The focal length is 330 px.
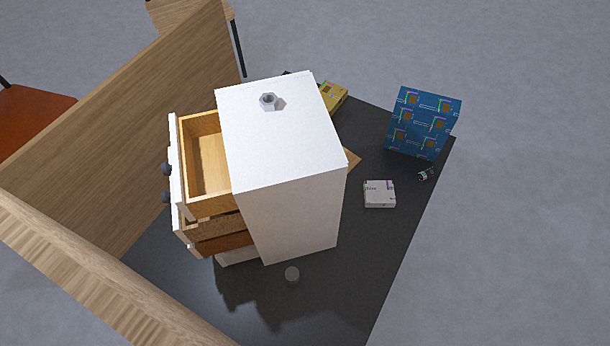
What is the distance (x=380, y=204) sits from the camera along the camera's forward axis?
0.923m

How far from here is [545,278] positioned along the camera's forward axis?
1530 mm

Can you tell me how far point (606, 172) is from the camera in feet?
5.950

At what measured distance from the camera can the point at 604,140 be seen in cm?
192.6

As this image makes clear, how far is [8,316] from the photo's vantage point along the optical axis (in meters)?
1.507

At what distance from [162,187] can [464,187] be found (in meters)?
1.492

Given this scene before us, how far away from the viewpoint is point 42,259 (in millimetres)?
279

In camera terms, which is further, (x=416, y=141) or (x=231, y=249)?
(x=416, y=141)

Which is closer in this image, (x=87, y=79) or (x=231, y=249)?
(x=231, y=249)

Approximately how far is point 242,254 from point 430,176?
574mm

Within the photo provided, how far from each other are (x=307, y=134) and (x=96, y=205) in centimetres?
83.6

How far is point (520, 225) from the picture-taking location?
166.9 centimetres

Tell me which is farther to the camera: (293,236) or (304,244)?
(304,244)

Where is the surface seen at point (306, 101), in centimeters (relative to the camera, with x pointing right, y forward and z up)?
(0.2, 63.2, 13.4)

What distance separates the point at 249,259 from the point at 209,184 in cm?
28.9

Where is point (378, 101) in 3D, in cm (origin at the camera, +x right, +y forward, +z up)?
(47.0, 213.0, 45.2)

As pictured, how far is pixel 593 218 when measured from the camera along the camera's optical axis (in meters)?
1.678
